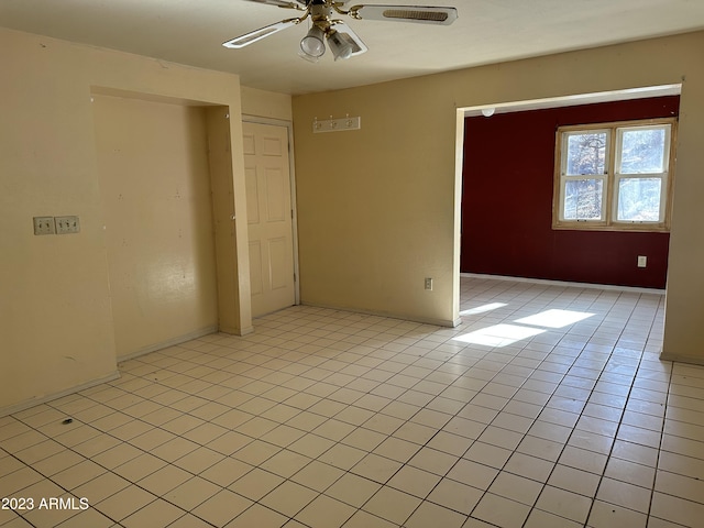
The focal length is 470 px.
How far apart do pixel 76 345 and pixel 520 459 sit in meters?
2.91

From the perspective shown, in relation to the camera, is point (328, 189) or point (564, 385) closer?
point (564, 385)

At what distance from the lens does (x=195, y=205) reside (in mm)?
4332

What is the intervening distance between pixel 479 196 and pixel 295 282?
10.1ft

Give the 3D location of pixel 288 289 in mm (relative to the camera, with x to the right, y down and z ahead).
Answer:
(-732, 299, 5465)

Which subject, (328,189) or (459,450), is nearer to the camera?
(459,450)

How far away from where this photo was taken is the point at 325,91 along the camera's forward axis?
4988 mm

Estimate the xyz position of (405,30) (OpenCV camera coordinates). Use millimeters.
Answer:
(342, -1497, 3025)

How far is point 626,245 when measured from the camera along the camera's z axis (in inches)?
230

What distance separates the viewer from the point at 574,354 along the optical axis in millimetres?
3783

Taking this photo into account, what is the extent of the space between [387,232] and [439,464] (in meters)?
2.83

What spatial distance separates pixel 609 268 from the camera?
599 centimetres

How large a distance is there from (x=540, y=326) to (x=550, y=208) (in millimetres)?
2321

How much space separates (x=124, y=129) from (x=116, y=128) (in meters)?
0.07

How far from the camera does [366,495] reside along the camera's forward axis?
2.11 meters

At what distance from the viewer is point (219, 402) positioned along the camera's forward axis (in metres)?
3.07

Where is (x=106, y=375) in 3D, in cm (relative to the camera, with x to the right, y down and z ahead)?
(-178, 81, 343)

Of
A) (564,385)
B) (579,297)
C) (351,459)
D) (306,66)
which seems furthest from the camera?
(579,297)

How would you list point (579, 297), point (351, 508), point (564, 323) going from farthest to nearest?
point (579, 297), point (564, 323), point (351, 508)

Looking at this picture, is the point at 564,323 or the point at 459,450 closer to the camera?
the point at 459,450

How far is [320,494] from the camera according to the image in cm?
212

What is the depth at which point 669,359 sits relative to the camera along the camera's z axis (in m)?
3.58

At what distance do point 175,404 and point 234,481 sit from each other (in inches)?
40.2
